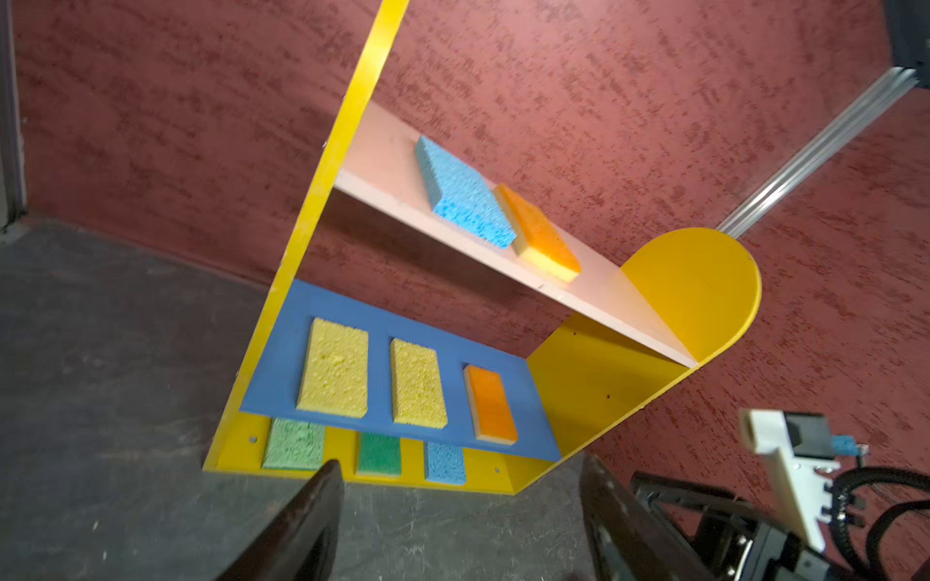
**With the photo rotated by one half turn, is the orange-faced sponge @ x=492, y=418 to the left or right of the green sponge @ x=295, y=438?**
Left

**Splitting the picture with one vertical line so the blue sponge @ x=463, y=200 and the green sponge @ x=295, y=438 land on different sides, which side gets the blue sponge @ x=463, y=200: right or left?**
Right

**Would the green sponge @ x=295, y=438 need a longer hook than the blue sponge @ x=463, y=200 to pull it in to the camera?**
Yes

**A robot must reject the incorrect claim about distance to the camera. Which does it reject: the orange-faced sponge @ x=492, y=418 is nearer or the blue sponge @ x=463, y=200 is nearer?**
The orange-faced sponge is nearer

